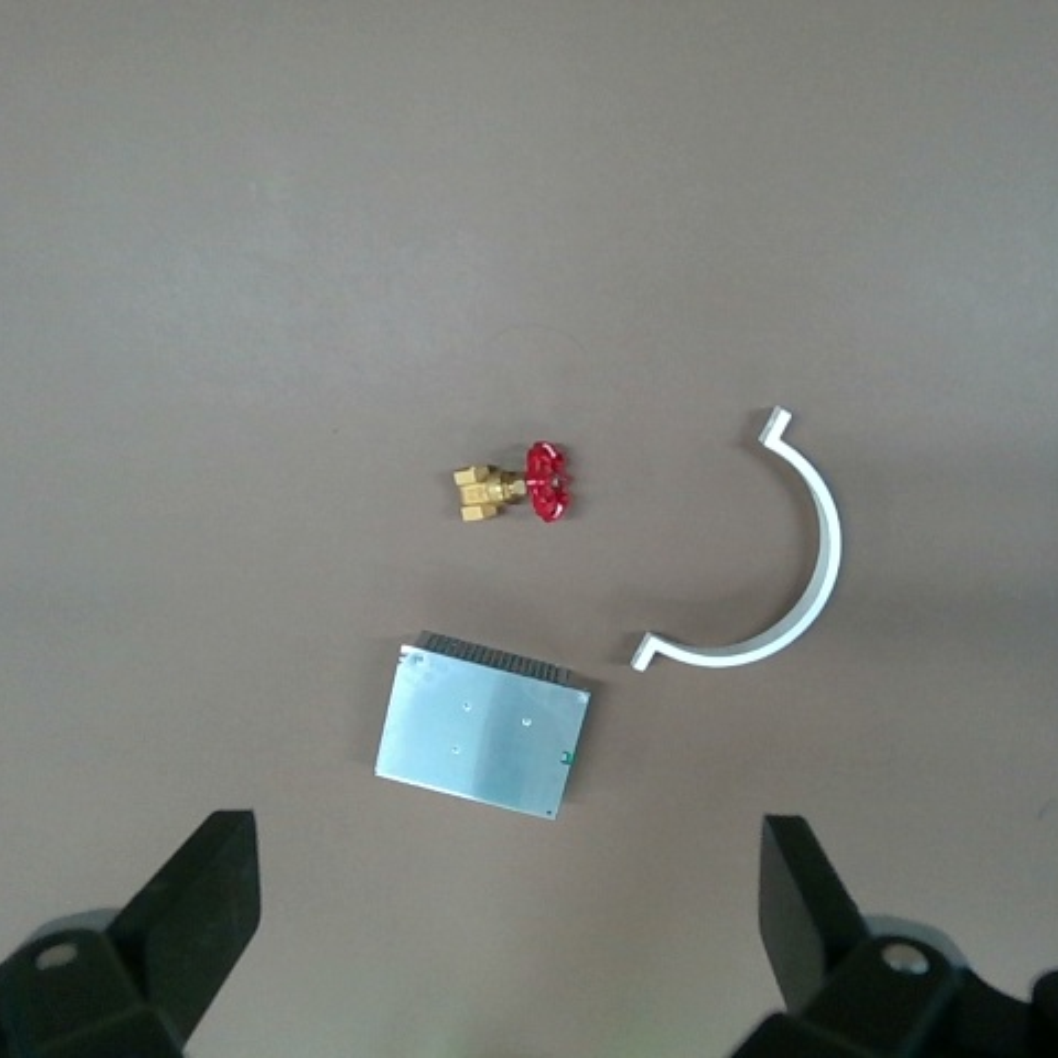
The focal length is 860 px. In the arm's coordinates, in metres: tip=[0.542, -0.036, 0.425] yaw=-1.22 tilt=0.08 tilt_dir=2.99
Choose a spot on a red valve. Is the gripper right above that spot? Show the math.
Red valve: pixel (547, 490)
Spot straight below the gripper: (571, 531)
Offset right in the picture: about -0.013 m
Offset up in the picture: about 0.032 m
Picture right, in the arm's axes = (cos(yaw), sin(yaw)) = (cos(-1.22), sin(-1.22)) = (0.344, -0.939)
Picture up, in the arm's axes = (-sin(yaw), cos(yaw)) = (0.939, 0.344)
Move = offset right * picture right + offset up * picture up = -0.013 * (0.344, -0.939) + 0.032 * (0.939, 0.344) = (0.026, 0.023) m
Target = tip + move = (0.542, -0.036) + (0.026, 0.023) = (0.568, -0.013) m
Distance to move = sqrt(0.026^2 + 0.023^2) = 0.035 m
Lined up (within 0.02 m)? 0.035 >= 0.02, so no
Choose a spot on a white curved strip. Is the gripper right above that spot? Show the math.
White curved strip: pixel (787, 629)
Spot straight below the gripper: (571, 531)
Offset right in the picture: about 0.144 m
Offset up in the picture: about -0.066 m
Picture right, in the arm's axes = (cos(yaw), sin(yaw)) = (cos(-1.22), sin(-1.22)) = (0.344, -0.939)
Picture up, in the arm's axes = (-sin(yaw), cos(yaw)) = (0.939, 0.344)
Move = offset right * picture right + offset up * picture up = 0.144 * (0.344, -0.939) + (-0.066) * (0.939, 0.344) = (-0.012, -0.158) m
Target = tip + move = (0.542, -0.036) + (-0.012, -0.158) = (0.530, -0.194) m
Distance to move = sqrt((-0.012)^2 + (-0.158)^2) = 0.158 m
Lined up (within 0.02 m)? 0.158 >= 0.02, so no
